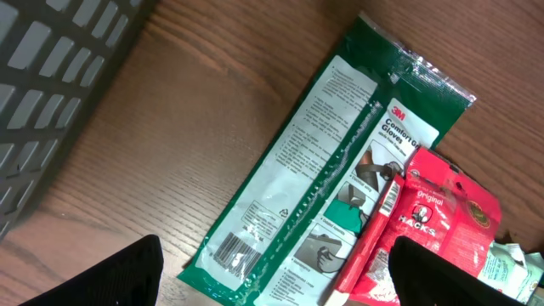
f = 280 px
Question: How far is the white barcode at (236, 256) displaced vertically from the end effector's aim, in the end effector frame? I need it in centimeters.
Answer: Approximately 13 cm down.

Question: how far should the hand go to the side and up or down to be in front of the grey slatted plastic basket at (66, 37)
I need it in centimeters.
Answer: The offset is 12 cm to the left and 6 cm up.

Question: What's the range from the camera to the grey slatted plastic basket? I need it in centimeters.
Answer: About 16 cm from the camera.

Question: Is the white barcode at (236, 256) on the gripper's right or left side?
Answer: That's left.

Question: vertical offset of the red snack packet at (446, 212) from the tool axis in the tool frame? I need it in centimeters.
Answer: For the arm to point straight at the red snack packet at (446, 212), its up/down shift in the gripper frame is 9 cm down.

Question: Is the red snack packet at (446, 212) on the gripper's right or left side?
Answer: It's right for the red snack packet at (446, 212).

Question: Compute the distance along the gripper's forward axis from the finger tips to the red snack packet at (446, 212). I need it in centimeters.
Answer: Estimated 13 cm.

